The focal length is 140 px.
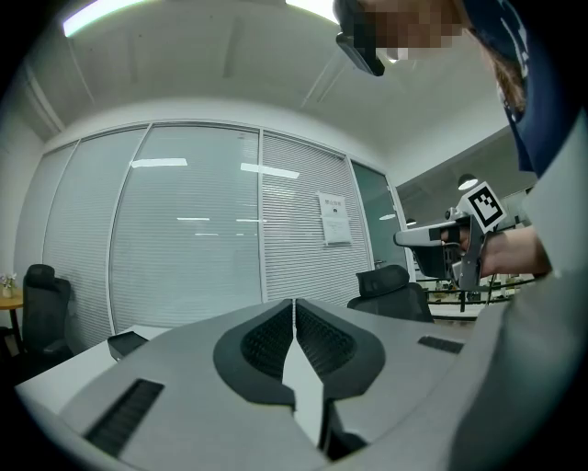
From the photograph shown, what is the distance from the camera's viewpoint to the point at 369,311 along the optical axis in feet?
1.984

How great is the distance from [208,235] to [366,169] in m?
2.074

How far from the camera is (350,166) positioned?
154.4cm

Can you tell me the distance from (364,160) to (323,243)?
1497 millimetres

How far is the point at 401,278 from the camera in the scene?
2.240 feet

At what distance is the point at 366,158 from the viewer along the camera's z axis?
70.49 inches

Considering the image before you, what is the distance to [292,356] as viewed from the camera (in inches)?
17.17

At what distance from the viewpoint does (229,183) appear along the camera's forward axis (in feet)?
3.094

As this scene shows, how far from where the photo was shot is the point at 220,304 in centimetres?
74.7

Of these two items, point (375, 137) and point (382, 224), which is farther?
point (375, 137)

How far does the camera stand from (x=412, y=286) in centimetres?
65.9

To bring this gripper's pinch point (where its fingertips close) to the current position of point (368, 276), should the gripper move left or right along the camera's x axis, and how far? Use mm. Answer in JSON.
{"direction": "right", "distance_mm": 439}

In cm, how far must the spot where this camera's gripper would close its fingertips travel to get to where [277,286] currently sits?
87.4

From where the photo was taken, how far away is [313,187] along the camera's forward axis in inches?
49.17

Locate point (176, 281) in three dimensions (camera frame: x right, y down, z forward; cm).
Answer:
(-70.5, 28.7, 67.5)

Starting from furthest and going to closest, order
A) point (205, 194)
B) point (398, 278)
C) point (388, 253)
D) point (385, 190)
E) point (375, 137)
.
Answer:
point (375, 137), point (385, 190), point (388, 253), point (205, 194), point (398, 278)

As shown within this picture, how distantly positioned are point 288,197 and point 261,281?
2.225 ft

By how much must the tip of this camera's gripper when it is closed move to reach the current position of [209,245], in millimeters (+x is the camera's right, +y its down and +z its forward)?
(-542, 18, 693)

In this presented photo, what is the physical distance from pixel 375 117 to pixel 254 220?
317.3 centimetres

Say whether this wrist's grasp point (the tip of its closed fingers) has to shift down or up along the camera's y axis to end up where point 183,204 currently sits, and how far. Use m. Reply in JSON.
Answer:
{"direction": "up", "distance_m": 0.251}

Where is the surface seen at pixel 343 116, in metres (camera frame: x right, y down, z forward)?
(0.865, -2.027, 1.888)

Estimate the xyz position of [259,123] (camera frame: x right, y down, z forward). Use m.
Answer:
(-0.342, -1.132, 1.184)

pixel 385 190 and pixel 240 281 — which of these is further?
pixel 385 190

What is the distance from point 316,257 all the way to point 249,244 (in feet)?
1.727

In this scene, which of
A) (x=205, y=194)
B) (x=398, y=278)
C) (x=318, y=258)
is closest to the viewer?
(x=398, y=278)

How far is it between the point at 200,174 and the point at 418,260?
1.223 m

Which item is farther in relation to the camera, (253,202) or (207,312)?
(253,202)
